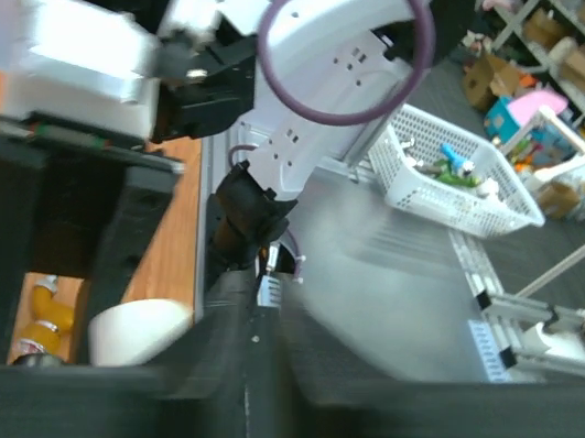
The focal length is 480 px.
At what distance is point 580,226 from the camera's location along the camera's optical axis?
11.604 ft

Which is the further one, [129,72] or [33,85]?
[33,85]

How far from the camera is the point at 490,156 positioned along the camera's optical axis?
1.099 metres

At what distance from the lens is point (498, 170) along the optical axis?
3.551 ft

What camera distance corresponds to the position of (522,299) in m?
0.881

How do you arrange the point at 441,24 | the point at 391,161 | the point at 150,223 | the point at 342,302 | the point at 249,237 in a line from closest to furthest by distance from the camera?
the point at 150,223, the point at 441,24, the point at 249,237, the point at 342,302, the point at 391,161

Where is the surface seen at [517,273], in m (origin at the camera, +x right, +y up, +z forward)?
(1.222, -0.299, 2.669)

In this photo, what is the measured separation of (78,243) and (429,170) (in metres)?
0.911

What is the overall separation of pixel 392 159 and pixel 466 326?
0.317 meters

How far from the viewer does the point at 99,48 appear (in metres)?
0.149

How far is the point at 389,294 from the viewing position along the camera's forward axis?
0.757 m

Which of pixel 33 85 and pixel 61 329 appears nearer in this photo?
pixel 33 85

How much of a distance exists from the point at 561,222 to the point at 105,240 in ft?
12.368

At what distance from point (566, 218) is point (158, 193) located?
387.4 cm

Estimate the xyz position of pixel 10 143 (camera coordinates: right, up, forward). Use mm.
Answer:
(-108, 29, 175)

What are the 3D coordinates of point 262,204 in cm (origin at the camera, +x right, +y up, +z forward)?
(-3.5, 1.7, 54.2)

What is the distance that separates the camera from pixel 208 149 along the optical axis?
78.3cm

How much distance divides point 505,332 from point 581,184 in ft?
10.479

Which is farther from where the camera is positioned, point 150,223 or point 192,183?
point 192,183

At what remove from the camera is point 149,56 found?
0.158 m

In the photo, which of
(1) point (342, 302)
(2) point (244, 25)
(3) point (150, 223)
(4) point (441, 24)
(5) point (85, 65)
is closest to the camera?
(5) point (85, 65)

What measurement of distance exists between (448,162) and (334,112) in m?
0.661

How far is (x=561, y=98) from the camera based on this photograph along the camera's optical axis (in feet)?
13.065
